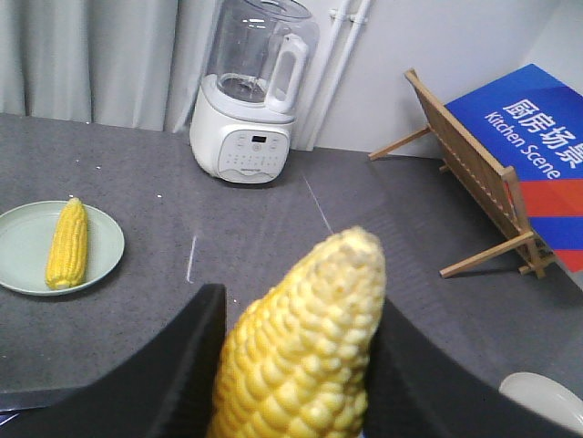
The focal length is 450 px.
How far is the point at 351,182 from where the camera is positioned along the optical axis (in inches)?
44.60

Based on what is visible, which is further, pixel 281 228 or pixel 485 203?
pixel 485 203

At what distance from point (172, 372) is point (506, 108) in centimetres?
123.6

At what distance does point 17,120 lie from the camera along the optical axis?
36.78 inches

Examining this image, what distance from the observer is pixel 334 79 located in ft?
3.57

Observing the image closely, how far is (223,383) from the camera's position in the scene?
0.334 feet

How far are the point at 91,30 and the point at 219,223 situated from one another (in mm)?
456

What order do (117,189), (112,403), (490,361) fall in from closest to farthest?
(112,403), (490,361), (117,189)

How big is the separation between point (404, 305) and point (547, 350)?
0.29m

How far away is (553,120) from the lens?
3.448 ft

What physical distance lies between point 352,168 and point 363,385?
1.11 metres

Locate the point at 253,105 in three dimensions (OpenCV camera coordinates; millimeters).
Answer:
(-75, -205, 912)

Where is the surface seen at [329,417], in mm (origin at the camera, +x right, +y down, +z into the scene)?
(8, 42, 90)

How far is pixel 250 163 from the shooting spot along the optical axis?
0.94 m

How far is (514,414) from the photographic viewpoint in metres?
0.07

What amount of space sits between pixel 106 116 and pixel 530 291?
1015mm

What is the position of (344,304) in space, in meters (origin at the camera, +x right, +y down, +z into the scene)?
(0.011, 0.020, 0.092)

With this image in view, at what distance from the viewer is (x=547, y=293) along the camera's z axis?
1011mm

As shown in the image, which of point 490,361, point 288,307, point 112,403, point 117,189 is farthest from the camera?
point 117,189

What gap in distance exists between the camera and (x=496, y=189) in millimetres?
889

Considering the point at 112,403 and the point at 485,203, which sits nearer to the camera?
the point at 112,403

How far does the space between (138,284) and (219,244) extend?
171 mm

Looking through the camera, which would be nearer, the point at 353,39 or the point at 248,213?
the point at 248,213
